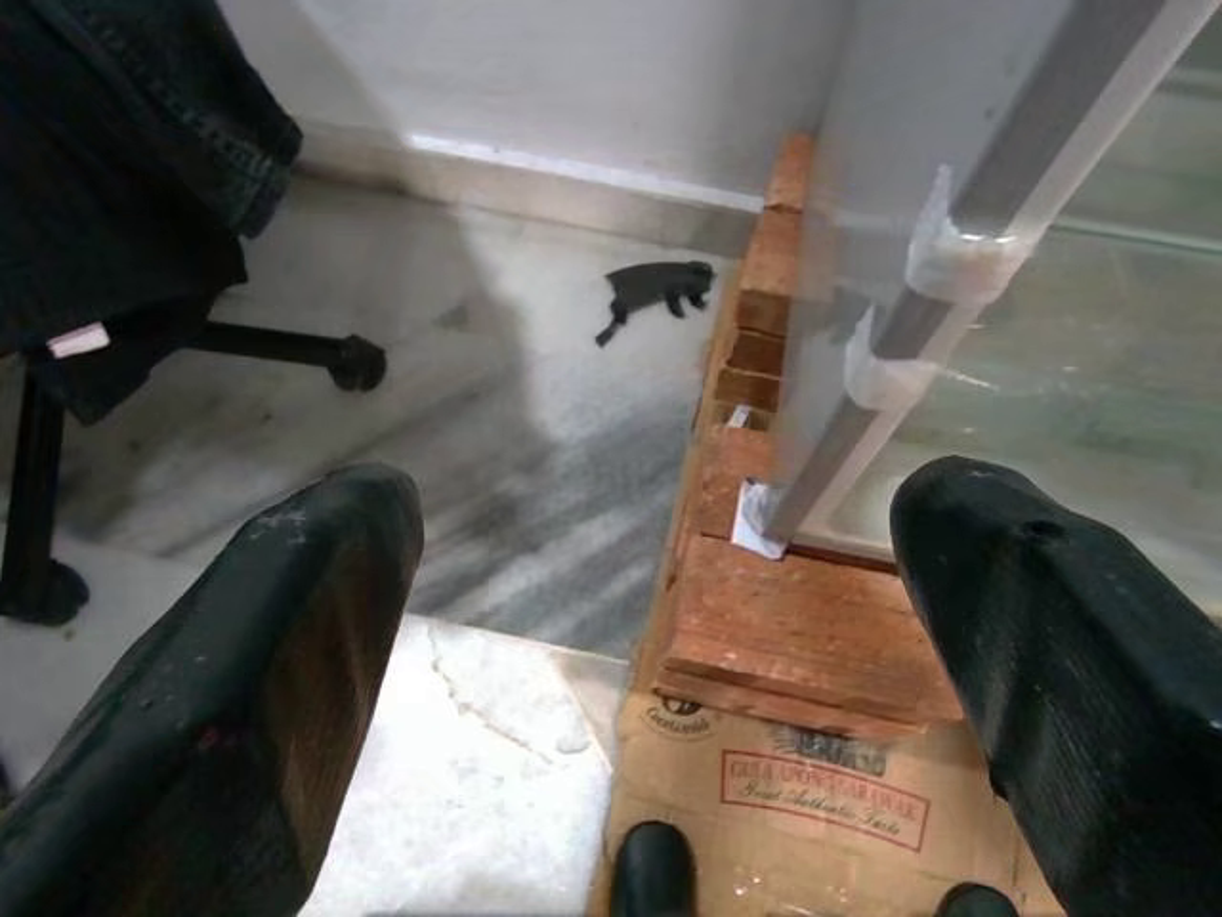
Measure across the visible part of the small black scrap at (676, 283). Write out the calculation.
Real size ≈ 12.8 cm
Opposite edges: (610, 308), (714, 270)
Apparent size = √((714 − 610)² + (308 − 270)²) = 111 px
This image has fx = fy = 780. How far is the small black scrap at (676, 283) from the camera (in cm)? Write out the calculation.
Depth = focal length × real size ÷ apparent size = 780 × 12.8 ÷ 111 = 89.9 cm
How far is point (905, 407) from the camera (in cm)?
33.1
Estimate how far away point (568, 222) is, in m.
0.897
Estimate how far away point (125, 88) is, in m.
0.384
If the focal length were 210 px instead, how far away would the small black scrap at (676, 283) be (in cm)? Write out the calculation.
Depth = focal length × real size ÷ apparent size = 210 × 12.8 ÷ 111 = 24.2 cm
